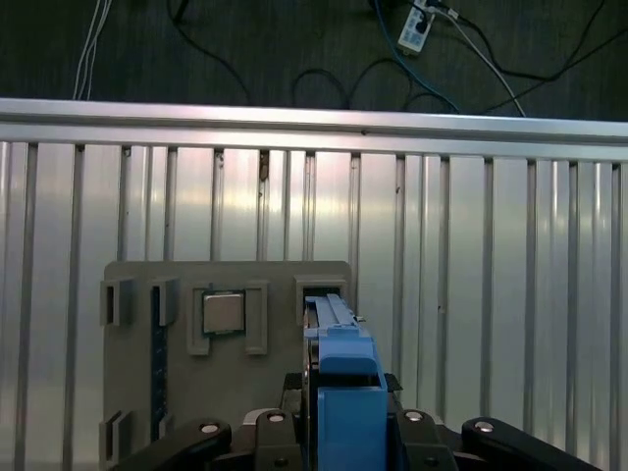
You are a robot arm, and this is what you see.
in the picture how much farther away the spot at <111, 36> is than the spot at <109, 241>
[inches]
around 33.2 inches
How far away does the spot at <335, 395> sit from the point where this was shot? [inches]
around 4.6 inches
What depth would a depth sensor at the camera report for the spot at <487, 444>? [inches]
around 4.2 inches
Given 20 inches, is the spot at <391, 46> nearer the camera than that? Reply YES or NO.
NO
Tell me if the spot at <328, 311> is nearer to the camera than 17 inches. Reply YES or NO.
YES
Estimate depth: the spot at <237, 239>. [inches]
around 13.2 inches
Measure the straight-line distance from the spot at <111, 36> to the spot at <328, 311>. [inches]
around 52.8 inches
